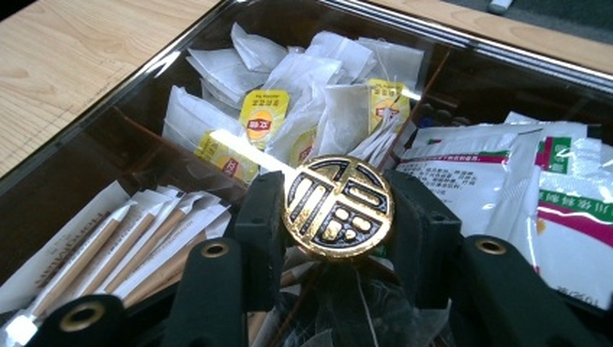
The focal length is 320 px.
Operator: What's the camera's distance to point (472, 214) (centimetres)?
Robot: 12.7 cm
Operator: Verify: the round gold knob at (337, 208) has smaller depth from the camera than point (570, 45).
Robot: Yes
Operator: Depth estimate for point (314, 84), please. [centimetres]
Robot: 15.3 cm
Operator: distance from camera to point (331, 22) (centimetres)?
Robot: 19.1 cm
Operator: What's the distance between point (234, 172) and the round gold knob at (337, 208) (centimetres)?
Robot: 7.7 cm
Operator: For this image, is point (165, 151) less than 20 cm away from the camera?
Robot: Yes
